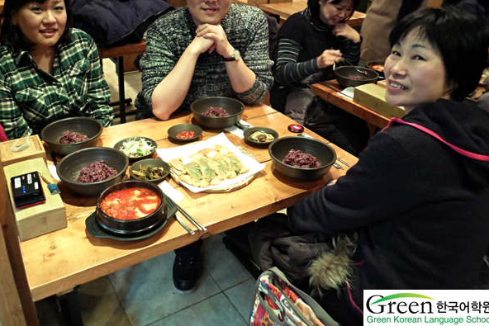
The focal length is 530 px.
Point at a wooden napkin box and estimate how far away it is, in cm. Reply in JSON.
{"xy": [40, 211], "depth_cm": 114.2}
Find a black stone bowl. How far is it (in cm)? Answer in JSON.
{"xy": [85, 160], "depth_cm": 137.5}
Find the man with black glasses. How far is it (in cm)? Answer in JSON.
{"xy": [205, 54], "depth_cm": 176.5}
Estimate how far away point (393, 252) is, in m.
1.154
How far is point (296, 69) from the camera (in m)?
2.016
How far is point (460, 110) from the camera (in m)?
1.138
